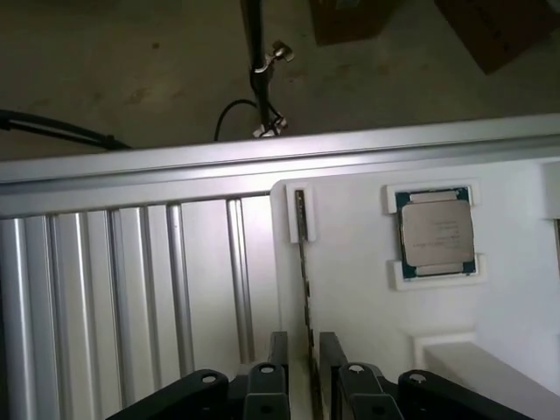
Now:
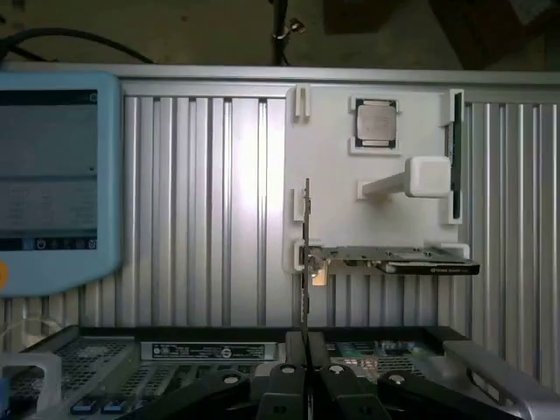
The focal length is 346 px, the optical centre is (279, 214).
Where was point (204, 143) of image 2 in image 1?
[140, 285]
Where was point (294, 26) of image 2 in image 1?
[278, 53]
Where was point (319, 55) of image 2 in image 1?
[313, 71]
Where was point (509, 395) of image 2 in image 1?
out of view
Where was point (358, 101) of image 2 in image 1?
[400, 196]
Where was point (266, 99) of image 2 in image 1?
[239, 197]
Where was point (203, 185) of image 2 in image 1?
[145, 360]
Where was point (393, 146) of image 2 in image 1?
[471, 270]
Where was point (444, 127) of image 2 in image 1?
[554, 220]
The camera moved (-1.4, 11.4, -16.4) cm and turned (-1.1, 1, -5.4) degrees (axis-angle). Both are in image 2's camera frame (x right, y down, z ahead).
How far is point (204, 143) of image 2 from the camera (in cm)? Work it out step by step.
Match in image 1: (140, 285)
Lens distortion: small
With the camera's turn undone = (140, 285) rotated by (1.1, -1, 5.4) degrees = (128, 265)
Shift in y = 265 - 143 = 122 px
Pixels from centre = 265 - 214 = 51 px
Depth = (focal length × move down - pixels from centre × move ahead) / shift = (346 × 11.4 - 51 × (-16.4)) / 122 = (3944.4 - (-836.4)) / 122 = 4780.8 / 122 = 39.2 cm
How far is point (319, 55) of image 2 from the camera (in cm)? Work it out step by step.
Match in image 1: (313, 71)
Lens distortion: small
With the camera's turn undone = (313, 71) rotated by (1.1, -1, 5.4) degrees = (321, 67)
Shift in y = 67 - 55 = 12 px
Pixels from centre = 67 - 214 = -147 px
Depth = (focal length × move down - pixels from centre × move ahead) / shift = (346 × 11.4 - (-147) × (-16.4)) / 12 = (3944.4 - 2410.8) / 12 = 1533.6 / 12 = 127.8 cm
